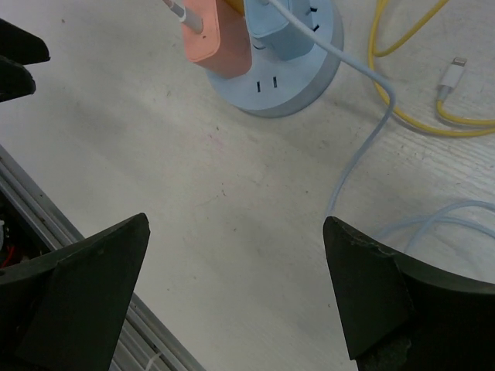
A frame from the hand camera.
Splitting the picture with one vertical line so the blue plug and the white connector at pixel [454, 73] land on different sides, which side gets the white connector: left or right? Return JSON. Answer: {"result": "right"}
To slide the white connector toward the centre of the photo, which side of it should I push, right or left? Return JSON. Answer: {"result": "right"}
